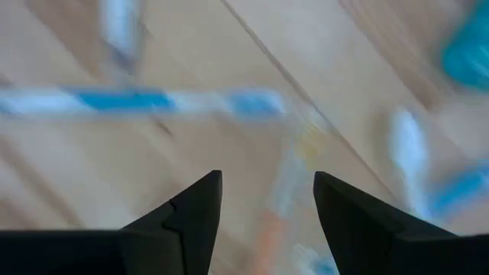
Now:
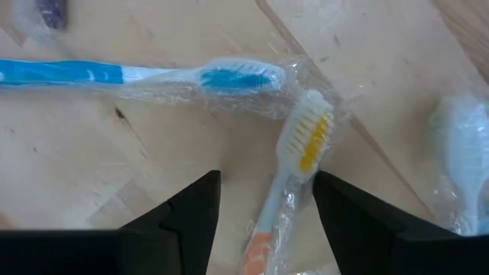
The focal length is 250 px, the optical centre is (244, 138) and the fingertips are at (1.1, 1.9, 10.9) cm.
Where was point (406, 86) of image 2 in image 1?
[365, 104]
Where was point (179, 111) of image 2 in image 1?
[210, 126]
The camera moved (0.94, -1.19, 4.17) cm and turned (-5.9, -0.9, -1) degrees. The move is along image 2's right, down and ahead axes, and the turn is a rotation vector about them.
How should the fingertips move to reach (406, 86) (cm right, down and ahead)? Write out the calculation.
Same point in image 1: (365, 104)
Lens distortion: small
Corrected for the turn = (365, 104) rotated by (5.9, 0.9, 1) degrees = (373, 79)
Shift in x = 373 − 406 = -33 px
Pixels from centre = 373 − 244 = 129 px
Depth = (focal length × move right − pixels from centre × move ahead) ÷ shift = (250 × 0.94 − 129 × 4.17) ÷ (-33) = (235 − 537.93) ÷ (-33) = -302.93 ÷ (-33) = 9.2 cm
Right of the camera = (x − centre x) × depth ÷ focal length = (406 − 244) × 9.2 ÷ 250 = 6.0 cm
Down from the camera = (y − centre y) × depth ÷ focal length = (86 − 138) × 9.2 ÷ 250 = -1.9 cm
Offset = (right, down, depth) − fingertips = (6.0, -1.9, 9.2) − (1.1, 1.9, 10.9) = (4.9, -3.8, -1.7) cm
Between the fingers? no
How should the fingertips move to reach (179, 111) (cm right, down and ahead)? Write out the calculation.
Same point in image 1: (210, 126)
Lens distortion: small
Corrected for the turn = (210, 126) rotated by (5.9, 0.9, 1) degrees = (214, 99)
Shift in x = 214 − 179 = 35 px
Pixels from centre = 214 − 244 = -30 px
Depth = (focal length × move right − pixels from centre × move ahead) ÷ shift = (250 × 0.94 − (-30) × 4.17) ÷ 35 = (235 − (-125.1)) ÷ 35 = 360.1 ÷ 35 = 10.3 cm
Right of the camera = (x − centre x) × depth ÷ focal length = (179 − 244) × 10.3 ÷ 250 = -2.7 cm
Down from the camera = (y − centre y) × depth ÷ focal length = (111 − 138) × 10.3 ÷ 250 = -1.1 cm
Offset = (right, down, depth) − fingertips = (-2.7, -1.1, 10.3) − (1.1, 1.9, 10.9) = (-3.8, -3.0, -0.6) cm
Between the fingers? no
